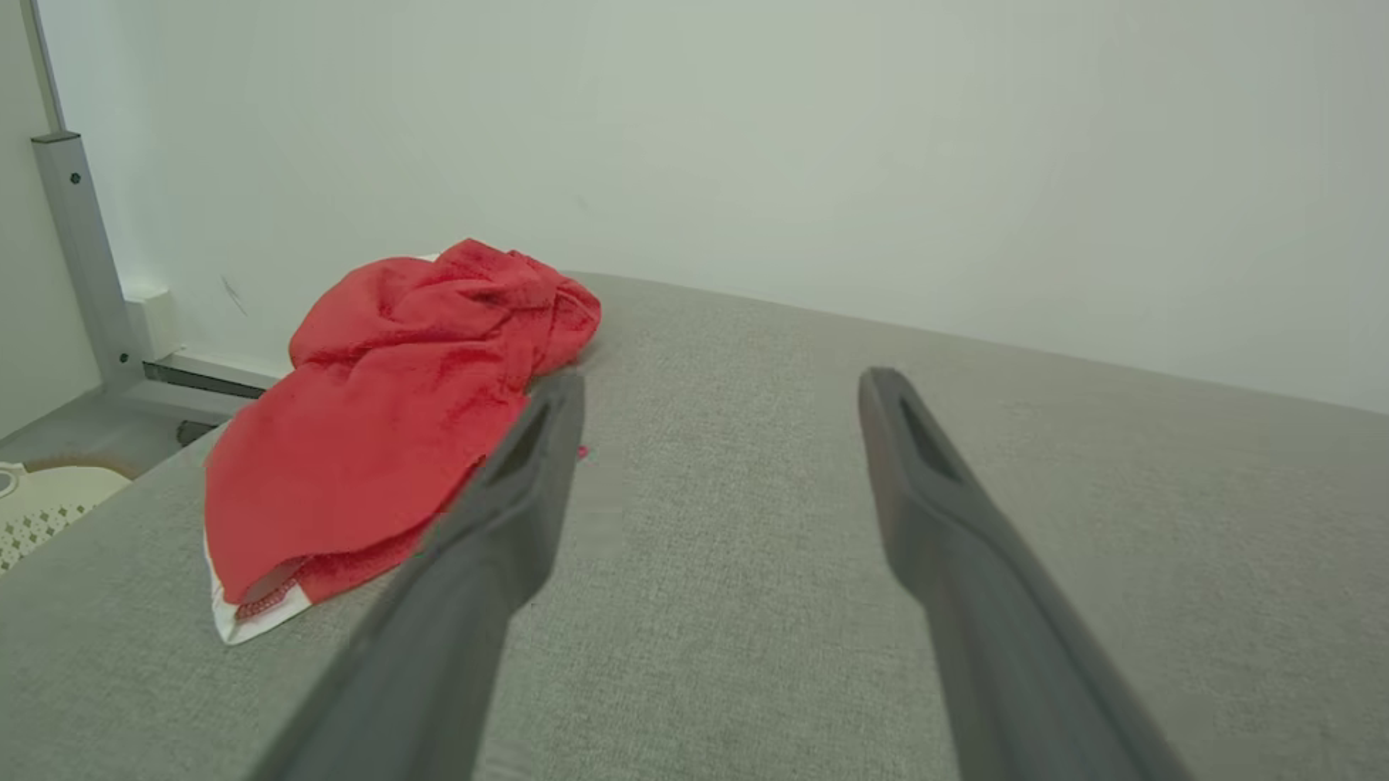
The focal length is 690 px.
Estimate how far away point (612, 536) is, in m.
0.28
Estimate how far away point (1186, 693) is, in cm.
23.9
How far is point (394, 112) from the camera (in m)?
0.70
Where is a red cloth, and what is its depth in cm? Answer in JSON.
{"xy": [350, 453], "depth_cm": 29.1}
